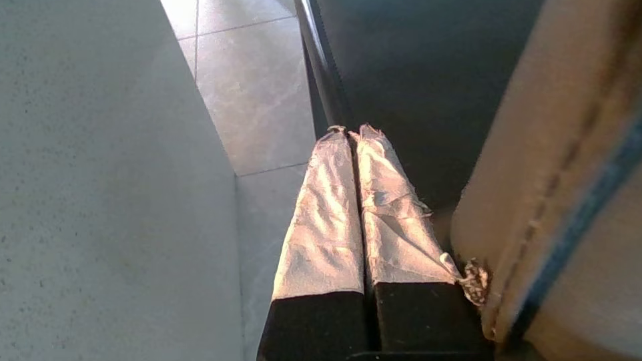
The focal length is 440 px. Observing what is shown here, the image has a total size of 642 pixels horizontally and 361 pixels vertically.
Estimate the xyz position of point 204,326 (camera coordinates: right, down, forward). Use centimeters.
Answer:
(-16.0, 20.0, 59.3)

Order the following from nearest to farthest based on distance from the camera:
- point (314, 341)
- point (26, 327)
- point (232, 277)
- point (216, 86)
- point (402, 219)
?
point (314, 341) < point (402, 219) < point (26, 327) < point (232, 277) < point (216, 86)

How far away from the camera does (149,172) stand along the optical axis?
1.634 feet

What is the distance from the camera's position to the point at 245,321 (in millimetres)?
817

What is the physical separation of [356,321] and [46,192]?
28.6 cm

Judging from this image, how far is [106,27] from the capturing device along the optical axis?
17.41 inches

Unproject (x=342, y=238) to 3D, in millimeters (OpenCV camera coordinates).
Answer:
(5, 12, 90)

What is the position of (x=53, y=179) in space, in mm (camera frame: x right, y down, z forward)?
(-188, -1, 297)

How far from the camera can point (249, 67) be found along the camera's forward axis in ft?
4.105

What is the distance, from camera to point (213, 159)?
867 millimetres

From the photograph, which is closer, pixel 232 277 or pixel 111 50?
pixel 111 50

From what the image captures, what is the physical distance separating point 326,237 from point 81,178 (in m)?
0.310

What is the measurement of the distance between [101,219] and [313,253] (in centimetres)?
32.7

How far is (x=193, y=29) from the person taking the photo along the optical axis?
1382mm

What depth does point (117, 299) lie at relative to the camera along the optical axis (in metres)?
0.364

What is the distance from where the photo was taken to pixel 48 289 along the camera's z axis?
10.70 inches

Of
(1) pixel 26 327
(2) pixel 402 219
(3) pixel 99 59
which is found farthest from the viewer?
(3) pixel 99 59

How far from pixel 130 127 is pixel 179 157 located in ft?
0.560

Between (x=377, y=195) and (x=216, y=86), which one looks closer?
(x=377, y=195)

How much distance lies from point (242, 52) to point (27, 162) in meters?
1.097

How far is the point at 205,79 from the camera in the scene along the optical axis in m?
1.236

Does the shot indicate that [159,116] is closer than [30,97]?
No

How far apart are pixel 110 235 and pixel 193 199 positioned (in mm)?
292
